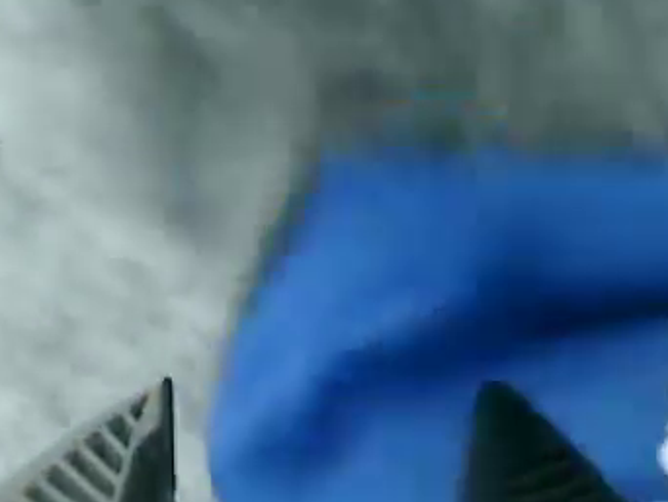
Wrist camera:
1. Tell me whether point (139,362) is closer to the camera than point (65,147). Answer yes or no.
No
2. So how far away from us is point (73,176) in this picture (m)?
0.132 metres
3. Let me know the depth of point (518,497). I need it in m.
0.102 metres
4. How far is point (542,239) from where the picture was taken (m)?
0.144 metres
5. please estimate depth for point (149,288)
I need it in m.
0.145 metres
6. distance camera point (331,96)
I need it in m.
0.131 metres
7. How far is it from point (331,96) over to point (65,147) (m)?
0.040 metres
